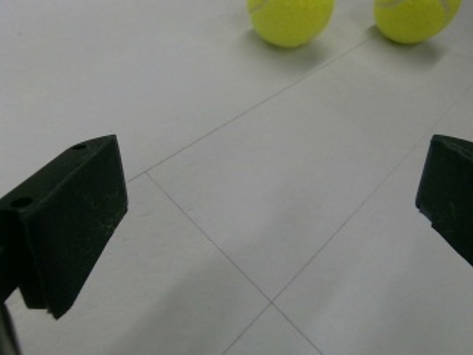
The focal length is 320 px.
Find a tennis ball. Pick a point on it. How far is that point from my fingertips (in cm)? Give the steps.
Where the fingertips would meet: at (265, 163), depth ≈ 10.8 cm
Tennis ball: at (288, 21), depth ≈ 22.3 cm
Ahead = object depth - fingertip depth = 22.3 - 10.8 = 11.5 cm
Right of the fingertips ≈ 2.2 cm
Down from the fingertips ≈ -10.4 cm
Straight-line distance = √(ahead² + right² + down²) = √(11.5² + 2.2² + (-10.4)²) = 15.7 cm
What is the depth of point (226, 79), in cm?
22.6
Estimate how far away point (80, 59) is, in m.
0.22
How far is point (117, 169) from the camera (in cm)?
9.0
